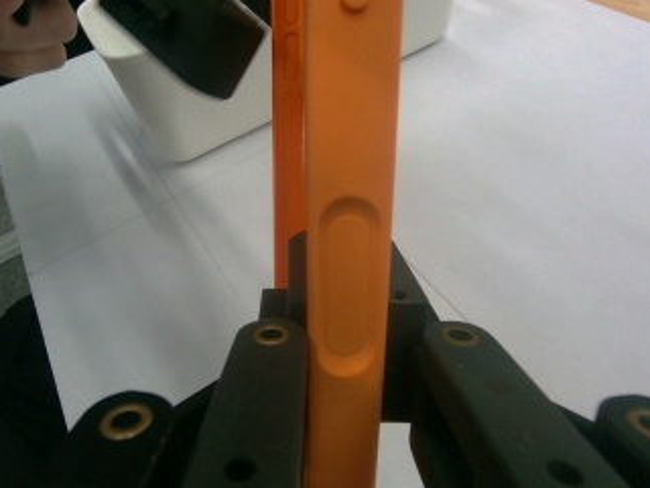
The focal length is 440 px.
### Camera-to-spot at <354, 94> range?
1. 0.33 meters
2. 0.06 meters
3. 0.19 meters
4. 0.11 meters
2

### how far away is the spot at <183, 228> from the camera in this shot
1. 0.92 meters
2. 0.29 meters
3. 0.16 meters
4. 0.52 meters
2

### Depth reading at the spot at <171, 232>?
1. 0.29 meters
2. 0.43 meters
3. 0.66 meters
1

